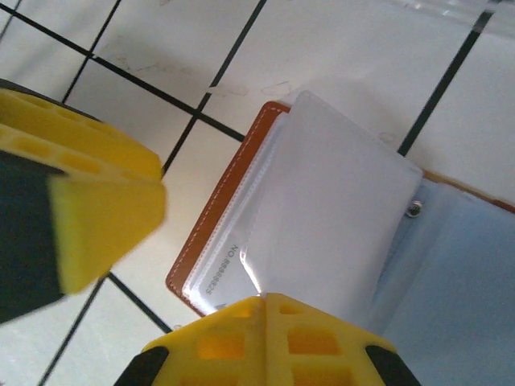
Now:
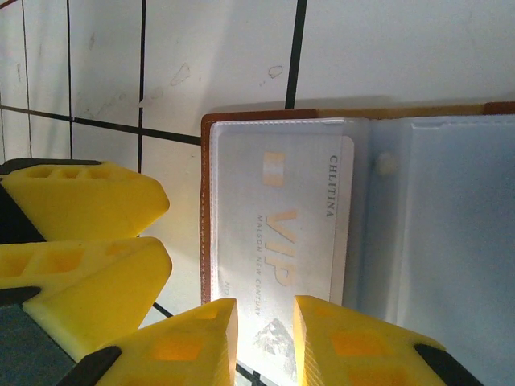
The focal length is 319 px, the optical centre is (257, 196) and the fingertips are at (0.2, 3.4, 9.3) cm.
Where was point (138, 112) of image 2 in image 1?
[203, 96]
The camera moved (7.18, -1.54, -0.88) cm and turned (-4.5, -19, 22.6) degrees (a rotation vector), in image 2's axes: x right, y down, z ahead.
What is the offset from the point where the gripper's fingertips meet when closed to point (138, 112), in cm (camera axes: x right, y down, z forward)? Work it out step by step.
In image 1: (203, 96)
Lens distortion: small
Corrected for the turn = (203, 96) rotated by (4.5, 19, -22.6) degrees = (267, 79)
Disparity in x = 267 − 138 = 129 px
Pixels from centre = 267 − 257 = 10 px
Depth = (focal length × move right − pixels from centre × move ahead) ÷ disparity = (319 × 7.18 − 10 × (-0.88)) ÷ 129 = (2290.42 − (-8.8)) ÷ 129 = 2299.22 ÷ 129 = 17.8 cm
Right of the camera = (x − centre x) × depth ÷ focal length = (138 − 257) × 17.8 ÷ 319 = -6.6 cm
Down from the camera = (y − centre y) × depth ÷ focal length = (112 − 196) × 17.8 ÷ 319 = -4.7 cm
From the fingertips = (right, down, depth) − fingertips = (-6.6, -4.7, 17.8) − (0.2, 3.4, 9.3) = (-6.8, -8.1, 8.5) cm
Between the fingers? no
